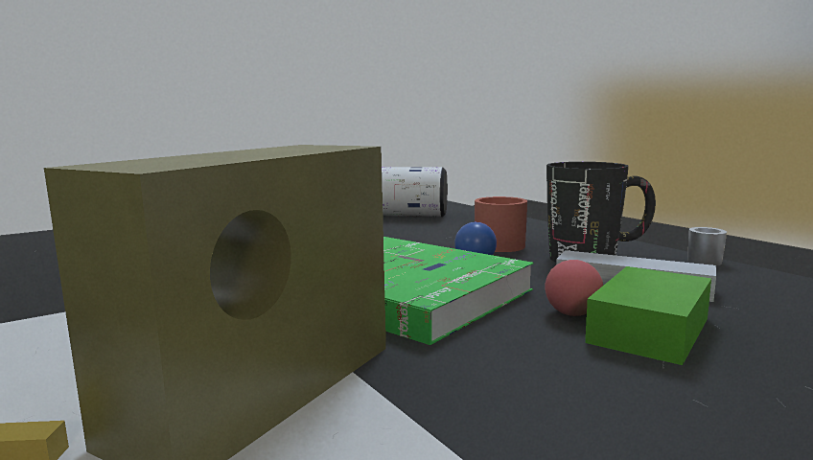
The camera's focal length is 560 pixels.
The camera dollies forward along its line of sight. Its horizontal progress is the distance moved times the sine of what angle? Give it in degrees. approx. 78°
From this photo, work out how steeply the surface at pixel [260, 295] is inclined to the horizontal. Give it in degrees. approx. 34°
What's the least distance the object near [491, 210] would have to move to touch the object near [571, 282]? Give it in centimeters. approx. 17 cm
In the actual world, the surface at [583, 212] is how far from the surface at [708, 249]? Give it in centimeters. approx. 13 cm
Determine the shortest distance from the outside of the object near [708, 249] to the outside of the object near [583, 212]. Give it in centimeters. approx. 4 cm
